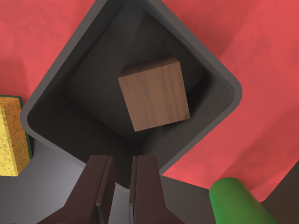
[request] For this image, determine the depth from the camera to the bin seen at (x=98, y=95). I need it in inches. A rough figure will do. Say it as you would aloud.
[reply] nine inches
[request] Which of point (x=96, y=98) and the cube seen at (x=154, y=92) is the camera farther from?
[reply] point (x=96, y=98)
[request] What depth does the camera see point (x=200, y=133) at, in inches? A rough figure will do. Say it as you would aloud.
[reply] seven inches
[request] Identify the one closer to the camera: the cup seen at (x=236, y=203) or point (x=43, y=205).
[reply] the cup seen at (x=236, y=203)
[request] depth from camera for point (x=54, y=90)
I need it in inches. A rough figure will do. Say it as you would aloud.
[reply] seven inches
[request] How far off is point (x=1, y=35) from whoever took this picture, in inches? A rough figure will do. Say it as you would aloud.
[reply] eight inches
